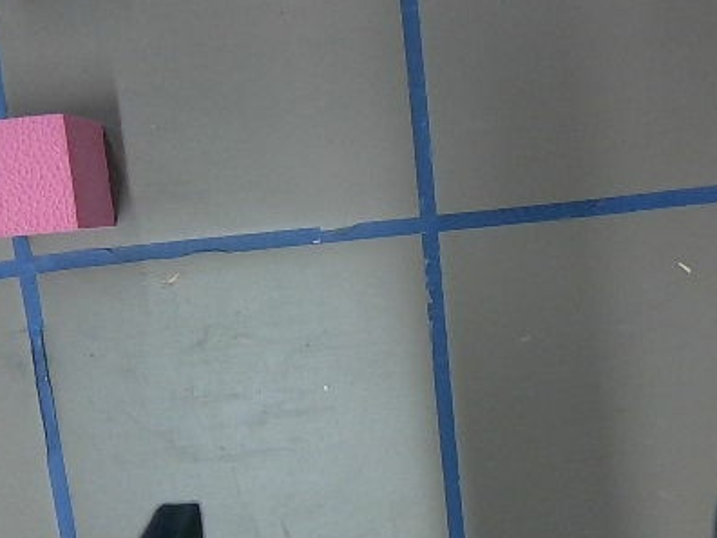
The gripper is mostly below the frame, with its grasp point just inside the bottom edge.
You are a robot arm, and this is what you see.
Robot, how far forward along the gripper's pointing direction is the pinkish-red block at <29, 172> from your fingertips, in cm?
28.5 cm
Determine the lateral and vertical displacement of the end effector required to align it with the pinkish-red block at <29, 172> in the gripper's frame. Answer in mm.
left by 206 mm, up by 51 mm
